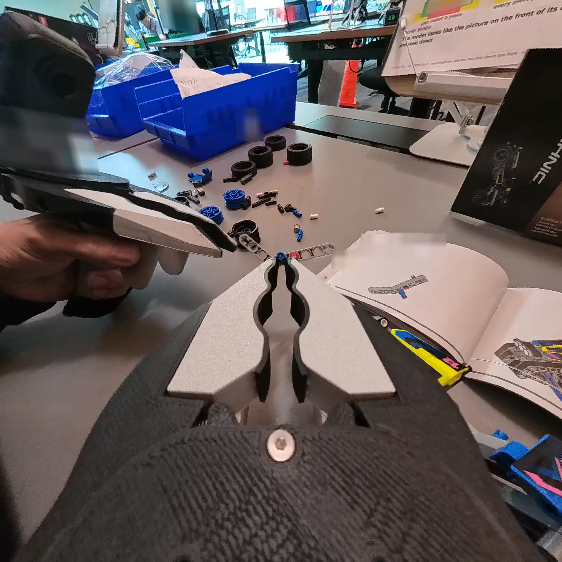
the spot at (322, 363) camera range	7.1 centimetres
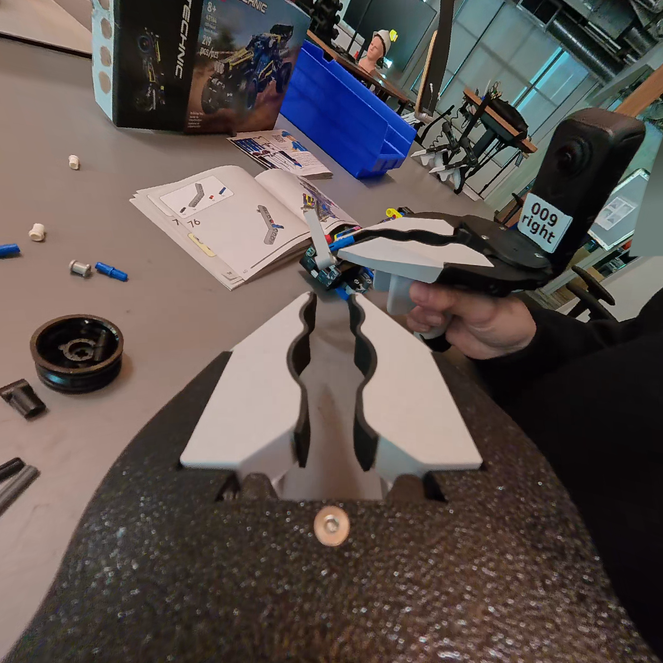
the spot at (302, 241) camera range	26.9 centimetres
